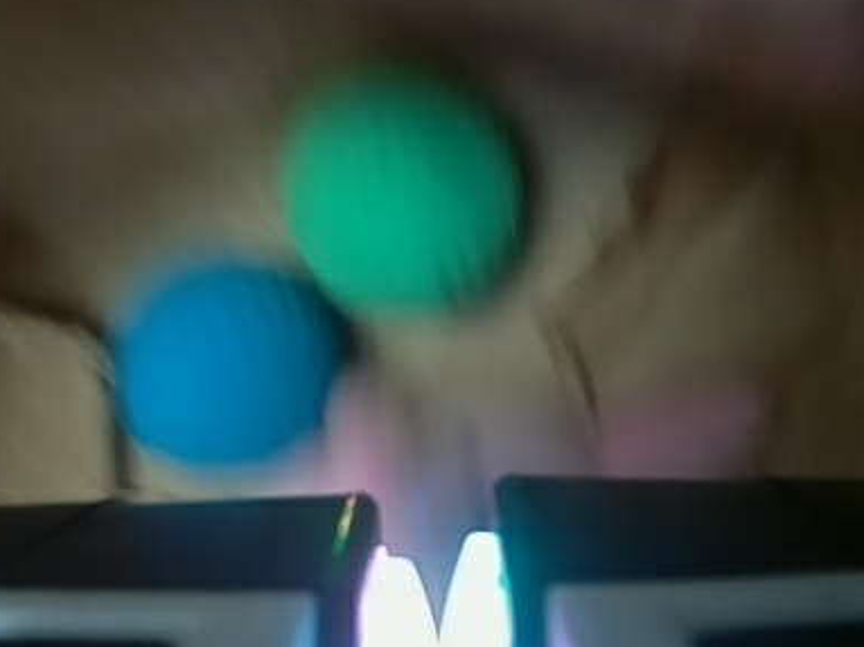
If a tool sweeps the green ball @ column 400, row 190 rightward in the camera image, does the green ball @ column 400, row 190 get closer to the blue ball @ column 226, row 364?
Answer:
no
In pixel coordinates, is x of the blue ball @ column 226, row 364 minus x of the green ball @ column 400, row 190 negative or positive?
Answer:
negative
